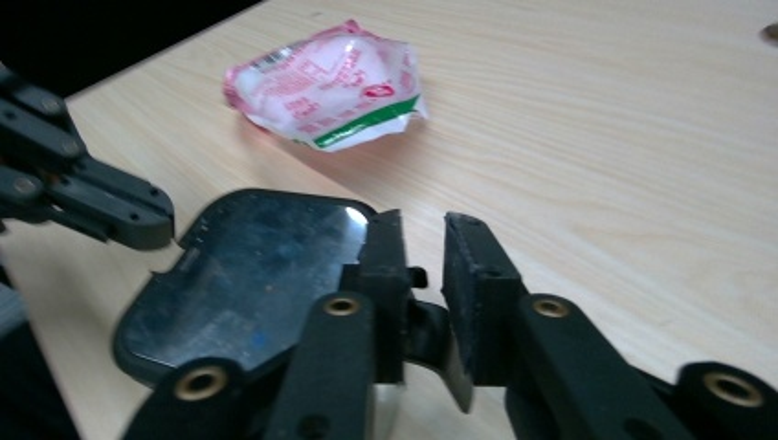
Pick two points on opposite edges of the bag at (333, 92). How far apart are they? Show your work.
True size ≈ 12.1 cm
Edges: (256, 123), (415, 60)
Size in the image = sqrt((415 - 256)^2 + (123 - 60)^2) = 171 px
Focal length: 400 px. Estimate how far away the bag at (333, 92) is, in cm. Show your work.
Depth = focal length * true size / size in the image = 400 * 12.1 / 171 = 28.3 cm
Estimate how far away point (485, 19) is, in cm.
40.8
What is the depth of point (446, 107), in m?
0.317
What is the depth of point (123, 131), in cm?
36.6
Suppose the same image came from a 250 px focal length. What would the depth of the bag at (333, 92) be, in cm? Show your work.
Depth = focal length * true size / size in the image = 250 * 12.1 / 171 = 17.7 cm
